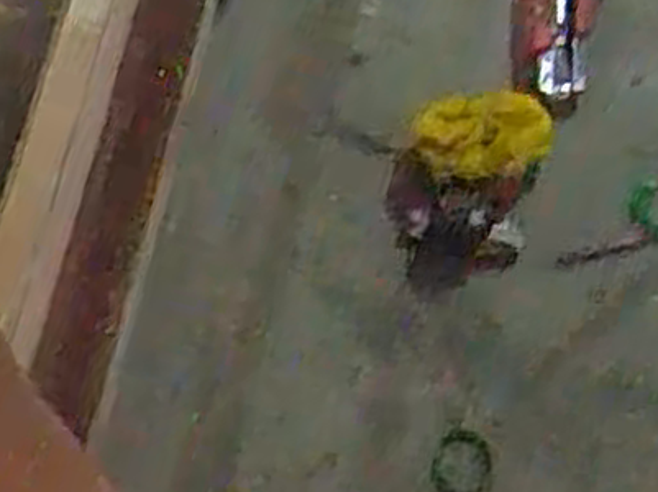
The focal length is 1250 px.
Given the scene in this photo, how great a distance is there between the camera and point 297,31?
1.658 feet

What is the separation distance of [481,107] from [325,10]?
0.284 feet

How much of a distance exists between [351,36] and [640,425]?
192 millimetres

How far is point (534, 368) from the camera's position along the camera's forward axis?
17.37 inches

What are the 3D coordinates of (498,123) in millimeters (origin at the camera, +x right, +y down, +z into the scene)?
(61, -44, 456)

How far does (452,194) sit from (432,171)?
0.036 ft

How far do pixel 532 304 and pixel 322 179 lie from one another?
0.090 meters

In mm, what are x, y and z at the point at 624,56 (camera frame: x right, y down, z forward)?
(115, -74, 493)

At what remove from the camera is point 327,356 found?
44.0 cm

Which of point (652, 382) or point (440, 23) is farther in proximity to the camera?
point (440, 23)

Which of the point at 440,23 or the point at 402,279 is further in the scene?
the point at 440,23

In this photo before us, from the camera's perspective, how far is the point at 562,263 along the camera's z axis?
17.88 inches

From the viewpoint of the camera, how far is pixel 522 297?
0.449m

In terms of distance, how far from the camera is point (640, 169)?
18.50 inches

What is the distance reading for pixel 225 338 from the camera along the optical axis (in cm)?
44.0

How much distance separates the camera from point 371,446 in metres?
0.429

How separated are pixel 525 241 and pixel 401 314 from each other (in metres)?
0.053

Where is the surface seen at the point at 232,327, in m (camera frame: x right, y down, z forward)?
(-0.034, 0.029, 0.442)

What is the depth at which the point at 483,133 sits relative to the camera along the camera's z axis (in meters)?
0.457

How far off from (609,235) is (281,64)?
14.5cm
